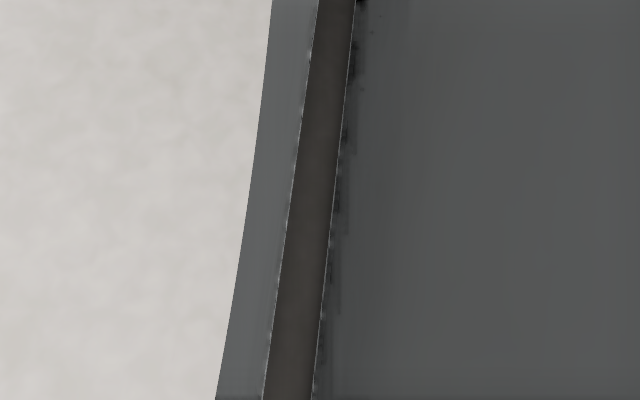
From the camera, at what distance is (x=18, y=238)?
1.979ft

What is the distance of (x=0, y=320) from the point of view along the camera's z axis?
0.57 meters

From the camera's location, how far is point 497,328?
0.13 m

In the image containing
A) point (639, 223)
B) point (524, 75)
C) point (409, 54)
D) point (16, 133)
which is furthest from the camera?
point (16, 133)

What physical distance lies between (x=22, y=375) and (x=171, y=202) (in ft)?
0.97

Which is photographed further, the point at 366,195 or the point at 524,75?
the point at 366,195

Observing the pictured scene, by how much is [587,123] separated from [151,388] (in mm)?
614

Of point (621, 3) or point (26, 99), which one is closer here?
point (621, 3)

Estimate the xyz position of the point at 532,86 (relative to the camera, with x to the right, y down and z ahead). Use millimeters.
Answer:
(65, -35, 129)

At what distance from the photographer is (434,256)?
0.628ft

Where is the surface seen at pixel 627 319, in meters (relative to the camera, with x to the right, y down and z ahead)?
(0.060, 0.023, 0.082)

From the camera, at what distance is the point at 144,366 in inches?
22.62

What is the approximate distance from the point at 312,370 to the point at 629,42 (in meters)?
0.58

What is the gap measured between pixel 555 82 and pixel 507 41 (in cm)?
4.0

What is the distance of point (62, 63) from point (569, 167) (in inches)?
30.78

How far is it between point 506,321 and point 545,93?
6.7 cm

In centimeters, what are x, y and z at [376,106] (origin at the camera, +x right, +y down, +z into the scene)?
(5.4, -8.9, 40.1)

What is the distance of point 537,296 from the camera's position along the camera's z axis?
11.2cm

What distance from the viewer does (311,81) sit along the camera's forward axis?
2.374 ft

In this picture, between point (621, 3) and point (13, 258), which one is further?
point (13, 258)

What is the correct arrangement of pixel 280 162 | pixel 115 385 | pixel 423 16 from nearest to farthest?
pixel 280 162 → pixel 423 16 → pixel 115 385

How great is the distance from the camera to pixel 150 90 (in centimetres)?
68.8

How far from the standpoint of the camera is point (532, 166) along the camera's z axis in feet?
0.40
